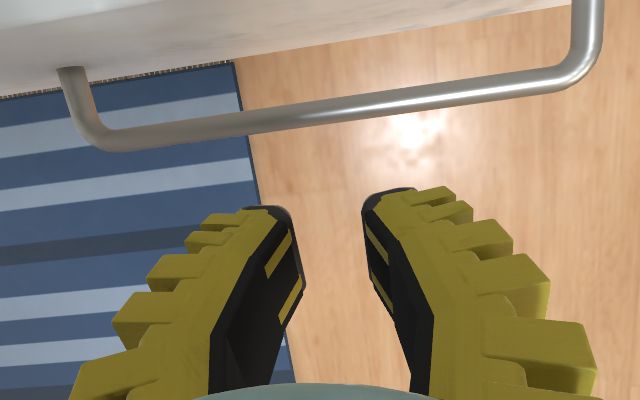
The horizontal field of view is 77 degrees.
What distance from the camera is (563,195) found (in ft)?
2.594

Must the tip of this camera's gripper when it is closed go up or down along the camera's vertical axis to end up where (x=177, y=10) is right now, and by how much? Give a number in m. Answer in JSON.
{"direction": "up", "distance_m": 0.062}

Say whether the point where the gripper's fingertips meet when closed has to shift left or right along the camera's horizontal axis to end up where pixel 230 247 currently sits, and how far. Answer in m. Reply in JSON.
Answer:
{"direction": "left", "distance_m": 0.026}

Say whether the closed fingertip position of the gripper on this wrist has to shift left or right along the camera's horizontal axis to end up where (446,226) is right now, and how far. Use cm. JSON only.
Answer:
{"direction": "right", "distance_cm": 2.6}

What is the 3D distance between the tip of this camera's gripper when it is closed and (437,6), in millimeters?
102

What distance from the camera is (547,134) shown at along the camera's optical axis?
760 mm

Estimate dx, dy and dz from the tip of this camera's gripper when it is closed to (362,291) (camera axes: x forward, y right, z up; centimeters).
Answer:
(76.9, 9.1, -18.5)

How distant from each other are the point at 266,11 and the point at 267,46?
89mm

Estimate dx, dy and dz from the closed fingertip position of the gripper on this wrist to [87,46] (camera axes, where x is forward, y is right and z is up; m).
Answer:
(0.005, -0.074, 0.065)

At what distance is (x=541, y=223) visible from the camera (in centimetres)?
81.0

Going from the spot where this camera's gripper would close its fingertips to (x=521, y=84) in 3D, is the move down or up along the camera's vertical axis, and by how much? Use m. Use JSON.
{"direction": "up", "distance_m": 0.061}

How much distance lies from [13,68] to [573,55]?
0.202 meters

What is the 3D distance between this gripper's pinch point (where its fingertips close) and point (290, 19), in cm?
7.7

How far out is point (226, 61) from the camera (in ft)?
2.513

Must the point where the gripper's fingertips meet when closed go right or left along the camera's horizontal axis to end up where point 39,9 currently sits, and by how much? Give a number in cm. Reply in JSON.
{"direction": "left", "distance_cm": 6.2}

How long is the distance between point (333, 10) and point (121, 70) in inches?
5.24

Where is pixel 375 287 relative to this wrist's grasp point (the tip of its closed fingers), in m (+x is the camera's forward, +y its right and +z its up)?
(0.004, 0.013, -0.009)

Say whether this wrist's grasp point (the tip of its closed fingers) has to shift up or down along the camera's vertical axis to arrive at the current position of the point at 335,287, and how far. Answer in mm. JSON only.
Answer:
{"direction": "down", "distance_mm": 176}

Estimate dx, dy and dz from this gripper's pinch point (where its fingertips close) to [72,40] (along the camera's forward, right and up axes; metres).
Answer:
(-0.008, -0.071, 0.061)

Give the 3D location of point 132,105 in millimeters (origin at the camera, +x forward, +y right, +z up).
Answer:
(799, -374, 189)
